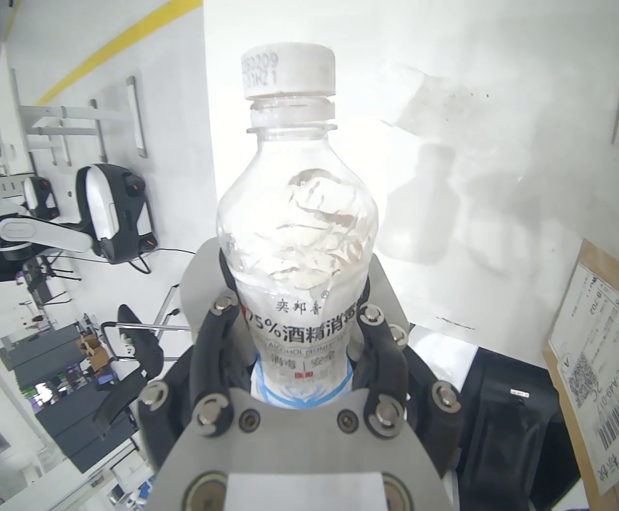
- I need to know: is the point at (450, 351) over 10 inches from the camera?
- Yes.
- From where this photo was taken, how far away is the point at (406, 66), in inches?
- 7.6 inches.
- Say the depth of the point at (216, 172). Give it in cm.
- 35.8 centimeters.
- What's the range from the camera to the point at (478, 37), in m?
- 0.160 meters.
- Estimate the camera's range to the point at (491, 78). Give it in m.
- 0.165 meters.
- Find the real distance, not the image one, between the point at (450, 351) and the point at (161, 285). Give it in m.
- 2.103 meters.
